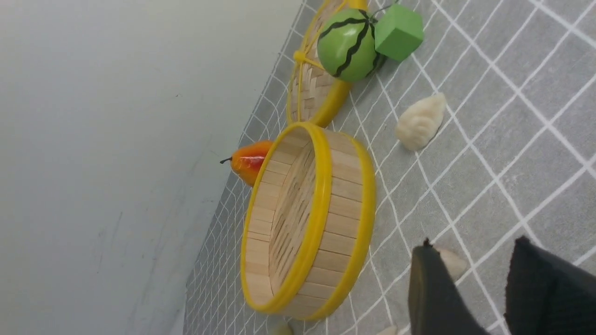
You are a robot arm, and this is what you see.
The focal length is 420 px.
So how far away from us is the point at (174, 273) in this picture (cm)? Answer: 114.6 cm.
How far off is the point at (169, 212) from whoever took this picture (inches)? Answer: 39.6 in.
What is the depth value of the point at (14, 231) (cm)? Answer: 95.4 cm.
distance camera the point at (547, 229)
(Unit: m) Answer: 0.245 m.
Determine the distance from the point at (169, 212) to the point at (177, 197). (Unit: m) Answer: 0.052 m.
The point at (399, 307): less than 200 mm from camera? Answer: No.
